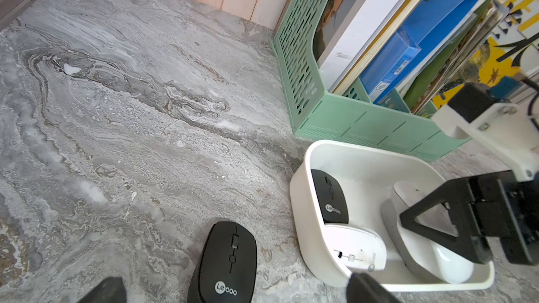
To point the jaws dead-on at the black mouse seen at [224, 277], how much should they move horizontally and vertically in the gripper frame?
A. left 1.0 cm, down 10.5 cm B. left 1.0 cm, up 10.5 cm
A
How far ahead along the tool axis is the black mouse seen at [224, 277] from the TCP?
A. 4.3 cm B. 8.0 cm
B
